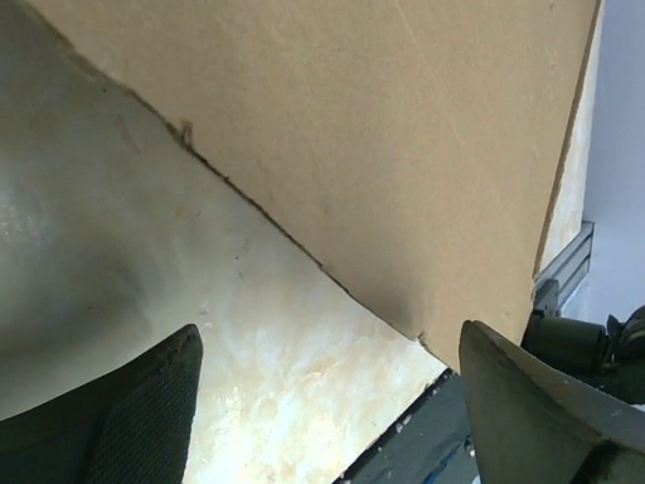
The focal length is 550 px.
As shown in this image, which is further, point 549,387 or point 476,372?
point 476,372

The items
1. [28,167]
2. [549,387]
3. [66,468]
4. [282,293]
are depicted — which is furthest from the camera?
[282,293]

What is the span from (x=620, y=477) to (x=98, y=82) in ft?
0.44

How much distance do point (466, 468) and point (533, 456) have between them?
344 mm

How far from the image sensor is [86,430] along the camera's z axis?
7.8cm

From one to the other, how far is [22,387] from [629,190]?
0.73 meters

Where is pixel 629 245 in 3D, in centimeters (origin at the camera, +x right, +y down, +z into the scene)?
(40.3, 0.4, 70.2)

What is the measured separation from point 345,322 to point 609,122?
589 mm

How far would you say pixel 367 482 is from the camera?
0.28 m

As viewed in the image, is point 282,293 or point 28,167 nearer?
point 28,167

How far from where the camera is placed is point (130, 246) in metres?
0.15

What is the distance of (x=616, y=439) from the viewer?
70mm

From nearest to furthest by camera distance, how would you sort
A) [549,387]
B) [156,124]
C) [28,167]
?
[549,387], [28,167], [156,124]

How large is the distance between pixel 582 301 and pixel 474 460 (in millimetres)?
412

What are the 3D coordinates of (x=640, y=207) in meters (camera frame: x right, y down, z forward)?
(0.406, -0.044, 0.683)

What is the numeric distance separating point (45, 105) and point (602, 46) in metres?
0.70

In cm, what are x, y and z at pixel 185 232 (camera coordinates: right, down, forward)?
(-4.1, -0.3, 16.3)

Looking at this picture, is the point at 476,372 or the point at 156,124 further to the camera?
the point at 156,124

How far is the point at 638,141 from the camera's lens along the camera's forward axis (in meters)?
0.67

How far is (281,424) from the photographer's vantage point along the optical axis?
21.4 centimetres

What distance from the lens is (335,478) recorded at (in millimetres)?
254

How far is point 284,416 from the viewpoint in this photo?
214 mm

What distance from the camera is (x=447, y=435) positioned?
14.39 inches
